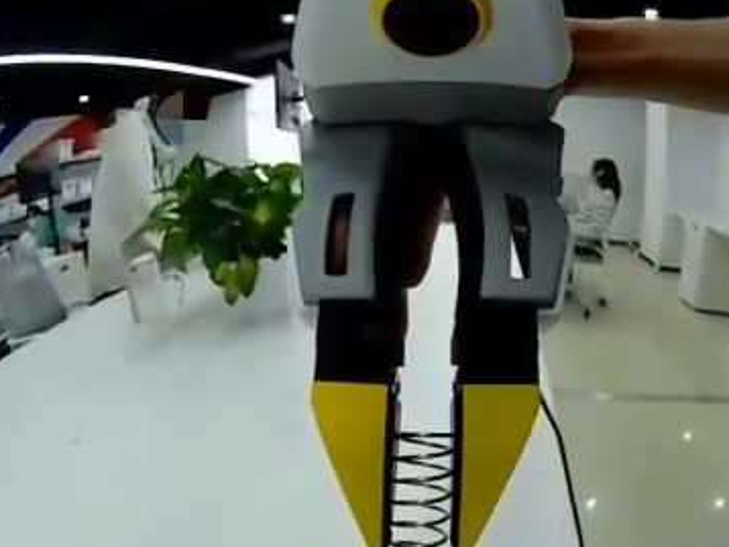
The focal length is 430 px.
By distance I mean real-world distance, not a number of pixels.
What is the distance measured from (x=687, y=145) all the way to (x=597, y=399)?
3383mm

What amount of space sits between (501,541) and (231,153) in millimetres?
6073

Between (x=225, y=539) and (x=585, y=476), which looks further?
(x=585, y=476)

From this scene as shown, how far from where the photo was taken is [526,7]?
9.2 centimetres

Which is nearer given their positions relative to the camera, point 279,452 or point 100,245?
point 279,452

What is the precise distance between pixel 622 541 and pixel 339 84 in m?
1.489

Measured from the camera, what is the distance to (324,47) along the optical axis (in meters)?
0.106

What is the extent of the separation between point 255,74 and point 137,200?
5217 millimetres

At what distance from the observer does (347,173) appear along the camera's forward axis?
0.130 meters

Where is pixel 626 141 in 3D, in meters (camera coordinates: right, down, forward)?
(3.068, -1.780, 4.419)

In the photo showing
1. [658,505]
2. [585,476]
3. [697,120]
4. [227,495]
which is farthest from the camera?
[697,120]

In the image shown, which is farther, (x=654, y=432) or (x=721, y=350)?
(x=721, y=350)

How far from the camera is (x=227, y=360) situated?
26.40 inches

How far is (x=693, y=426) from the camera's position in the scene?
1463 mm

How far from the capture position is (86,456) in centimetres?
42.9

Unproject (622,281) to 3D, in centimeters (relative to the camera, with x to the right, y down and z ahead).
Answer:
(243.5, -1.1, 361.0)

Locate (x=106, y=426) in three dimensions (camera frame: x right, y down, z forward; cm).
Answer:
(-36.6, 18.8, 49.6)

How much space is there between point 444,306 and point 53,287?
2217mm

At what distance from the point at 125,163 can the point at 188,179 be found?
0.729 m

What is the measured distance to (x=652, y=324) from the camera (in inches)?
102.56

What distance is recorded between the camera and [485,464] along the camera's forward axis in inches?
3.83

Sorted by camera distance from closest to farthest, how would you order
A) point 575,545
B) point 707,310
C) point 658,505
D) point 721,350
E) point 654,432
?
1. point 575,545
2. point 658,505
3. point 654,432
4. point 721,350
5. point 707,310

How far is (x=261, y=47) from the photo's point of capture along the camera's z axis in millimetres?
5018
